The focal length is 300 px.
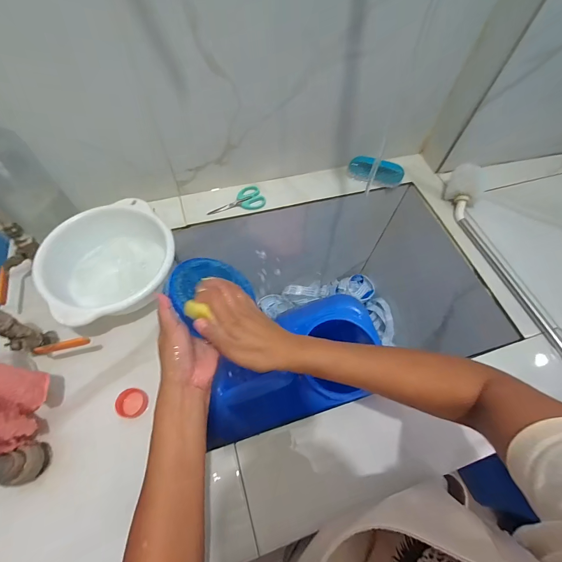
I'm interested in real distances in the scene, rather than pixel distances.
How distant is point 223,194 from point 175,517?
554 mm

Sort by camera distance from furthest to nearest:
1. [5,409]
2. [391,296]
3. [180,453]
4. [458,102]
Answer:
1. [391,296]
2. [458,102]
3. [5,409]
4. [180,453]

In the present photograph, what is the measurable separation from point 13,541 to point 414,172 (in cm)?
94.3

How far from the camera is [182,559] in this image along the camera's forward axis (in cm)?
27.0

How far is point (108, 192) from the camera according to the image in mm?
585

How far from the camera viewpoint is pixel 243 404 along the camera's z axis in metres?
0.447

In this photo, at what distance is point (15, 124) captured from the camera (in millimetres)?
468

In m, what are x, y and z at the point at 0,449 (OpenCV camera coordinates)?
(-0.334, 0.201, 0.359)

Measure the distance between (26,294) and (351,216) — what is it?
68.7 cm

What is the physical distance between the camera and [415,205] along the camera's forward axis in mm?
702

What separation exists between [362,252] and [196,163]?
0.550 m

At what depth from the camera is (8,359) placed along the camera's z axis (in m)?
0.463

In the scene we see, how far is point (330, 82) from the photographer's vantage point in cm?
52.2

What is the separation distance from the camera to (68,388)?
450mm

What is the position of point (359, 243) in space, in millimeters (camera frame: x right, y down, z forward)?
(229, -109, 860)

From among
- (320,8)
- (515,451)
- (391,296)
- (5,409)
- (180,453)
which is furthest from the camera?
(391,296)

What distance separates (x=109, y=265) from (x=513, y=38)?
74.9cm

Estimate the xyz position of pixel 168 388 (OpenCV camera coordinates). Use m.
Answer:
(-0.119, 0.115, 0.319)

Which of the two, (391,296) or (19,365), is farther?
(391,296)

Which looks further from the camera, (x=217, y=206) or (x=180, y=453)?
(x=217, y=206)

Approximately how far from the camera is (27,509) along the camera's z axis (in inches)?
15.00

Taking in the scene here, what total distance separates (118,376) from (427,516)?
45.7 cm

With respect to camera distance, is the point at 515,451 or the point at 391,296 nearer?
the point at 515,451
